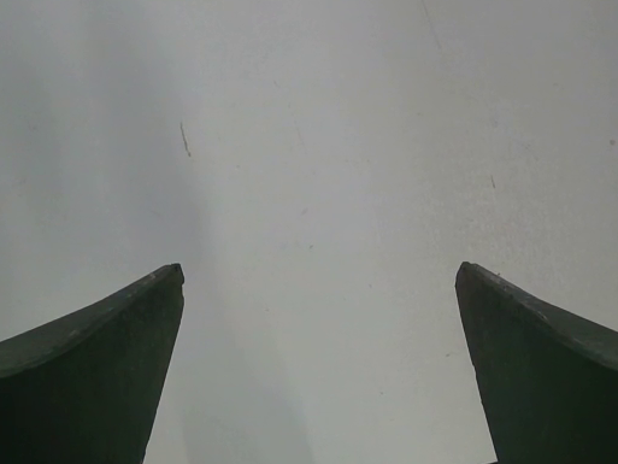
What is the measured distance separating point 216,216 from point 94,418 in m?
0.269

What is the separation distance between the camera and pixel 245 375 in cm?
37.6

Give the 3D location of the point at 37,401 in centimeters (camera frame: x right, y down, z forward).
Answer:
(-4.3, 2.7, 7.6)

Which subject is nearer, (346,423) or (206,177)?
(206,177)

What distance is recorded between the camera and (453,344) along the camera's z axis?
38.3 cm

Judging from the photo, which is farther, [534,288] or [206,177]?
[534,288]

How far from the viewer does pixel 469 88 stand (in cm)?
35.6

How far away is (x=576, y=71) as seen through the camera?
0.358m

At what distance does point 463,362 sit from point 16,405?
1.206 ft

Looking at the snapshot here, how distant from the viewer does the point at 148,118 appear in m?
0.345

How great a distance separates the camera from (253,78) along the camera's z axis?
0.346 metres

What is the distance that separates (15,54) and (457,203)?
34.3cm

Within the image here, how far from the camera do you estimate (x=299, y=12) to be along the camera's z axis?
1.118 feet

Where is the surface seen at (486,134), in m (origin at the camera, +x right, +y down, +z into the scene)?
(0.139, -0.076, 0.362)

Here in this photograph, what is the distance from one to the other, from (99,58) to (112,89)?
2.4 cm

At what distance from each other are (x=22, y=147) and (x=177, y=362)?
195mm

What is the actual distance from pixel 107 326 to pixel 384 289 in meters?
0.294

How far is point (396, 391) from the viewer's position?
38.6 centimetres

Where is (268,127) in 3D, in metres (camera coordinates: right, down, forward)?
(-0.030, -0.078, 0.351)

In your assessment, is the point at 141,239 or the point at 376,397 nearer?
the point at 141,239

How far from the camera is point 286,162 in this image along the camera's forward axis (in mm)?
355
